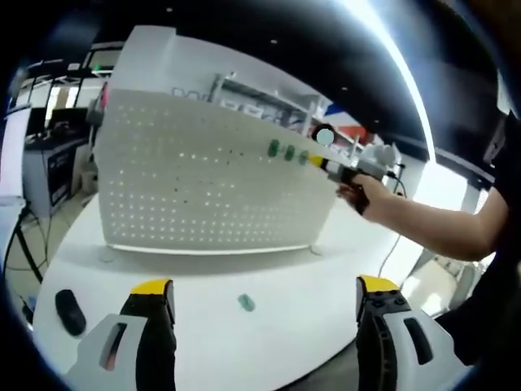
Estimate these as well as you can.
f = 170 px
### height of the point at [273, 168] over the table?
Approximately 26.8 cm

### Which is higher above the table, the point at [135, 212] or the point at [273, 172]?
The point at [273, 172]

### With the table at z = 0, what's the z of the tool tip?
Approximately 23.6 cm

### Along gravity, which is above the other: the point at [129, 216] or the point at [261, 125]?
The point at [261, 125]

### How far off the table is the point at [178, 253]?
Approximately 0.0 cm

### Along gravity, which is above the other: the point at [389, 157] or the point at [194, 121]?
The point at [389, 157]

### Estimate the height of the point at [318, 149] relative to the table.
Approximately 35.2 cm

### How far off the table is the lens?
Approximately 32.0 cm

